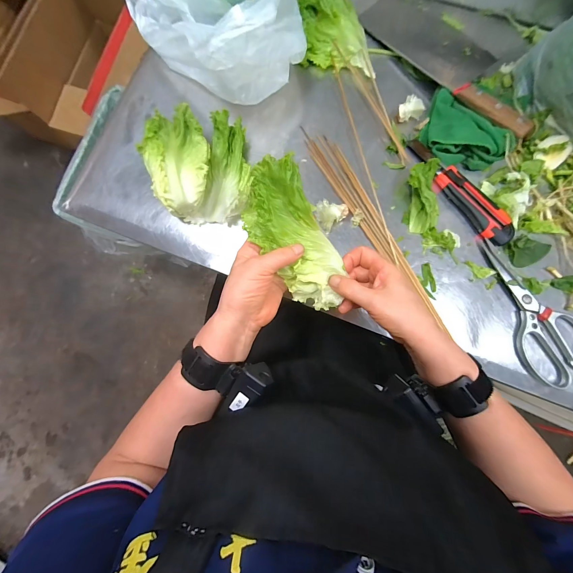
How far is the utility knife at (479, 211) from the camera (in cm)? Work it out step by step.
Opposite edges: (439, 171), (509, 241)
Physical size across the line of sight ≈ 15.4 cm
Size in the image = sqrt((509 - 439)^2 + (241 - 171)^2) = 99 px
Focal length ≈ 270 px
Distance = focal length * physical size / size in the image = 270 * 15.4 / 99 = 42.0 cm
